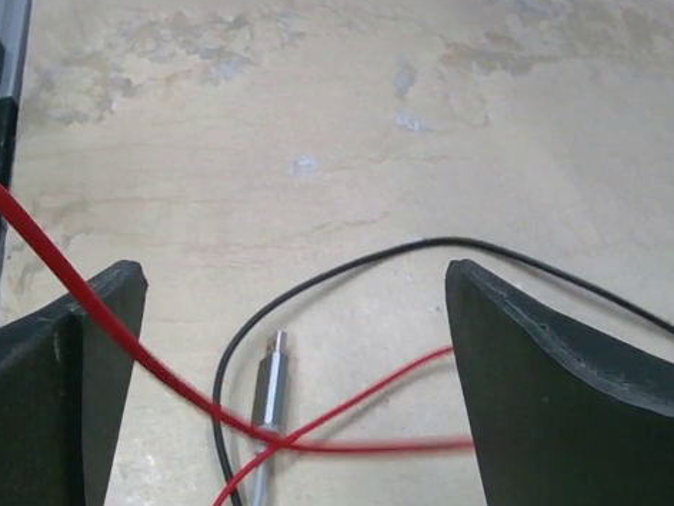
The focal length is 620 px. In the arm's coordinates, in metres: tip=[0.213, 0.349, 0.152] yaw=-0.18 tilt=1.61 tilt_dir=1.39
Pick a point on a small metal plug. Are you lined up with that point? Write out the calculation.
Small metal plug: at (269, 378)
Going straight down, the gripper lands at: (342, 469)
Offset right in the image ≈ -0.030 m
Offset up in the image ≈ 0.037 m
Image right, in the arm's axes = (cos(yaw), sin(yaw)) = (cos(-0.18), sin(-0.18)) = (0.984, -0.179)
Image up, in the arm's axes = (-sin(yaw), cos(yaw)) = (0.179, 0.984)
Move = offset right * image right + offset up * image up = -0.030 * (0.984, -0.179) + 0.037 * (0.179, 0.984) = (-0.023, 0.042) m
New position = tip + move = (0.213, 0.349) + (-0.023, 0.042) = (0.190, 0.391) m
Length of the move = sqrt((-0.023)^2 + 0.042^2) = 0.048 m
Lined up (within 0.02 m)? 0.048 >= 0.02, so no
